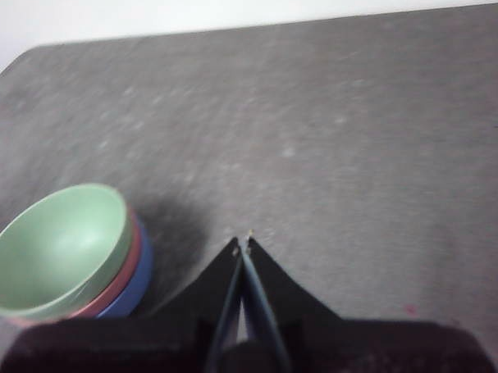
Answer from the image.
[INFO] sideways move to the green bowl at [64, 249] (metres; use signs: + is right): -0.21
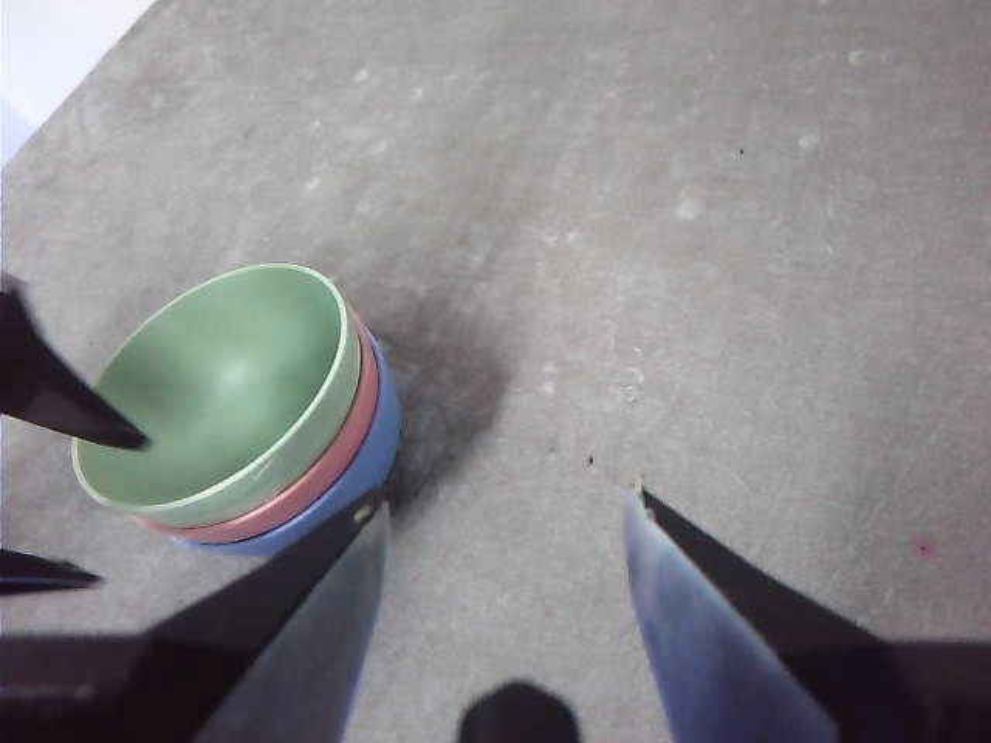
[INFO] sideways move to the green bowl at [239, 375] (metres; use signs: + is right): -0.16
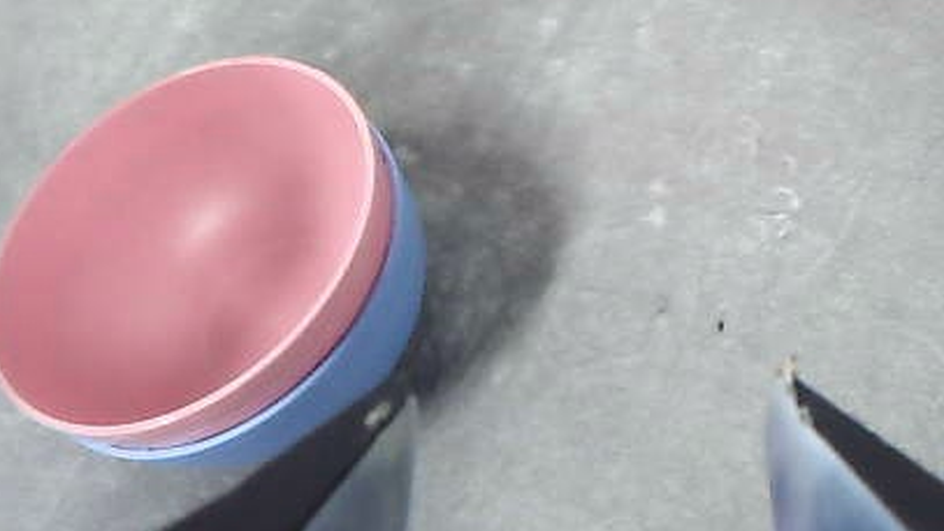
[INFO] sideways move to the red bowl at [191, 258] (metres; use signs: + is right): -0.16
